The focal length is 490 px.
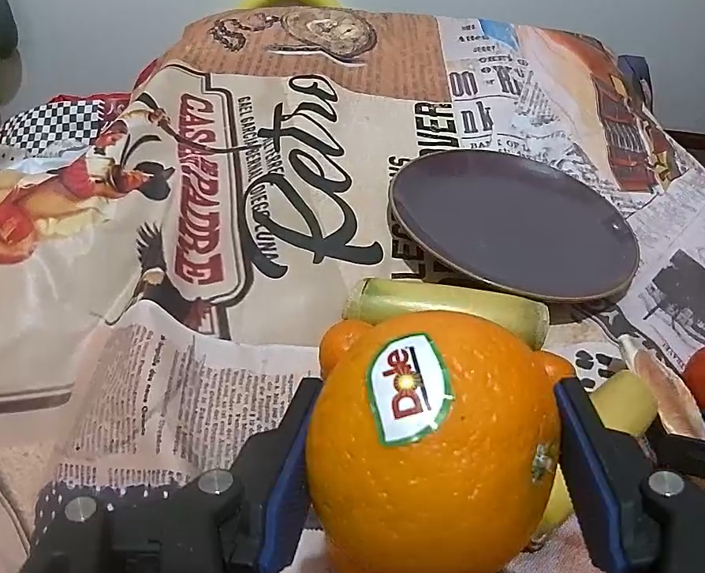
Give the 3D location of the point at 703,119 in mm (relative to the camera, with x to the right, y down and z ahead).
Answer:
(1468, -717, 1579)

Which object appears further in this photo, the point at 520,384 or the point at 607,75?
the point at 607,75

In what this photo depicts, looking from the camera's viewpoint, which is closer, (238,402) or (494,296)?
(238,402)

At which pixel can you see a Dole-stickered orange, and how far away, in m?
(431, 458), 0.087 m

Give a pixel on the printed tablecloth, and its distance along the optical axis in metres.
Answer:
[301,196], 0.371 metres

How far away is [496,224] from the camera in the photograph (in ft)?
1.171

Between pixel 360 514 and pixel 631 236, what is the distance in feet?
1.120

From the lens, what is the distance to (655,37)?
4.294ft

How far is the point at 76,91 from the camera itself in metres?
1.269

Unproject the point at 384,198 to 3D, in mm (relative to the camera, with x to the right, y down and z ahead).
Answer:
(24, -69, 376)

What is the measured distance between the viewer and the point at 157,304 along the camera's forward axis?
0.268m

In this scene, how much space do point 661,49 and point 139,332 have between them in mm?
1856

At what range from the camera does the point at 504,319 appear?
0.256 meters

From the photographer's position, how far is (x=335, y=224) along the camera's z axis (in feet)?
1.143

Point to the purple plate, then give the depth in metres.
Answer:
[514,228], 0.355 metres

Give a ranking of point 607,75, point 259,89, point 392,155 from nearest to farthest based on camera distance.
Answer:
point 392,155 → point 259,89 → point 607,75

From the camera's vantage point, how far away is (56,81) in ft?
4.046

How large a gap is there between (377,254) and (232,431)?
0.512 feet

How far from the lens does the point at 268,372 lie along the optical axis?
0.264 metres

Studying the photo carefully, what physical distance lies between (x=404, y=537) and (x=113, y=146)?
367mm
